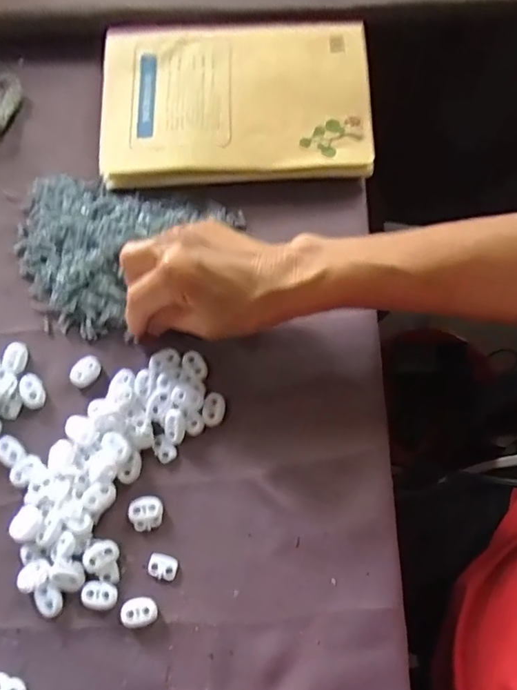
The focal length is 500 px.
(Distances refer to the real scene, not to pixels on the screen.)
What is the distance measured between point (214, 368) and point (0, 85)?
310 mm

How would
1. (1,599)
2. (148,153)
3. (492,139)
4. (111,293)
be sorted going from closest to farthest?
(1,599)
(111,293)
(148,153)
(492,139)

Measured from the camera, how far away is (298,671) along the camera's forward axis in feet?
0.88

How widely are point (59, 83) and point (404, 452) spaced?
634 millimetres

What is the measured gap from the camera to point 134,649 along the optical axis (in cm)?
28.9

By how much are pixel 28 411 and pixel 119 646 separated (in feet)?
0.59

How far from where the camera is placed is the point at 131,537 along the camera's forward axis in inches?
12.75

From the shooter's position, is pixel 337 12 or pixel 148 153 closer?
pixel 148 153

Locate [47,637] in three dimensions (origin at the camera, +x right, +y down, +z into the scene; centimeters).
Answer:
(-13.5, 19.1, 30.1)

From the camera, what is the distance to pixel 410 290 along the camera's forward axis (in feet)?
1.07

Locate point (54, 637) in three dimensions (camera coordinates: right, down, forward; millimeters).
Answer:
(-131, 191, 301)

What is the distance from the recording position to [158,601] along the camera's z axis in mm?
302

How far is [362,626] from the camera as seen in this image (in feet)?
0.91

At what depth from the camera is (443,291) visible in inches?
12.56

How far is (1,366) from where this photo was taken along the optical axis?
0.39m

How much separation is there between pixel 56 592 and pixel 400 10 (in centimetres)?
52.9

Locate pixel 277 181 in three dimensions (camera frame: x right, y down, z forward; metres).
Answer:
(0.020, -0.113, 0.436)

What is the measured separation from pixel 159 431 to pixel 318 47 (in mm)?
338

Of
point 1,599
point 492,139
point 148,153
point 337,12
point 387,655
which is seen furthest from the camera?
point 492,139

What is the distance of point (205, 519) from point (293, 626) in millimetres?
91

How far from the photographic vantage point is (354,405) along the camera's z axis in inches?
13.81

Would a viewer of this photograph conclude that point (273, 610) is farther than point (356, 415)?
No
